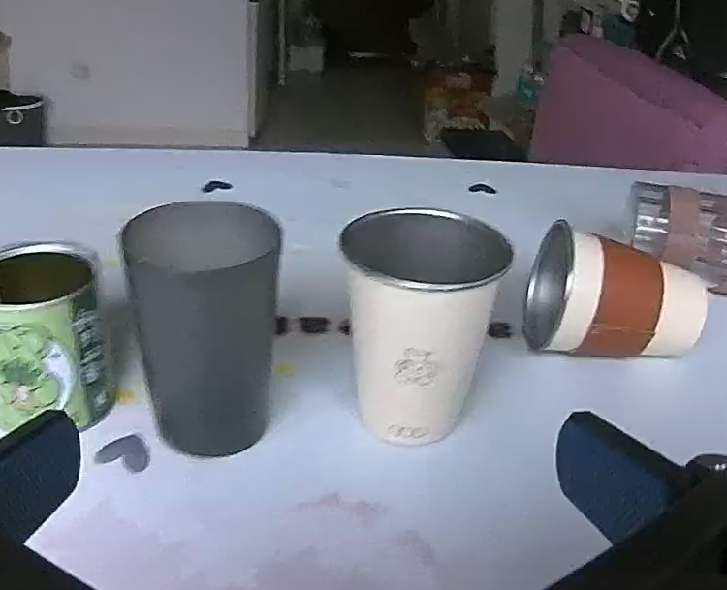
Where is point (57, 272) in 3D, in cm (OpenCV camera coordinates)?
(-15.9, -1.0, 35.4)

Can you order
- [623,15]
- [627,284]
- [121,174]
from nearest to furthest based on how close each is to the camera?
1. [627,284]
2. [121,174]
3. [623,15]

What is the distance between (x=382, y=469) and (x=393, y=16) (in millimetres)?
4397

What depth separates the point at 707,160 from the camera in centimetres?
92.8

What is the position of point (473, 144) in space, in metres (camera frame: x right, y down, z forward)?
(0.390, -0.523, 2.490)

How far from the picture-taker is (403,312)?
30.9 centimetres

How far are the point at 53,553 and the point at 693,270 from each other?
0.44 m

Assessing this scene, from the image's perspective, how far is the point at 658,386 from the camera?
410 mm

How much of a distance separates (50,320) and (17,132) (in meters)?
2.67

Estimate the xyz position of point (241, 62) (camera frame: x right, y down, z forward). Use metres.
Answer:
(-0.481, -0.926, 2.760)

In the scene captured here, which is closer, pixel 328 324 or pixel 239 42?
pixel 328 324

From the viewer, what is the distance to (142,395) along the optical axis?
14.81 inches

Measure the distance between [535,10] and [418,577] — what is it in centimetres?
264.2

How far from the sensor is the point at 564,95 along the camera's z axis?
4.634 ft

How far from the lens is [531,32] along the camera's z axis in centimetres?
261.5

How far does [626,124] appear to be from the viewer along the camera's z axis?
114.8cm

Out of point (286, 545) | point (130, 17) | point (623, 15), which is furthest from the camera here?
point (130, 17)

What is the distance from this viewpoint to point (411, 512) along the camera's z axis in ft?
1.04

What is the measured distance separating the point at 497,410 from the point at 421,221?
11.2 cm

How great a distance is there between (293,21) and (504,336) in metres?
3.91

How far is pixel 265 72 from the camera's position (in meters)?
3.20

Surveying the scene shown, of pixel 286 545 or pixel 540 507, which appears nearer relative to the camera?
pixel 286 545

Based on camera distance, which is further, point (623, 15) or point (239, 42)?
point (239, 42)
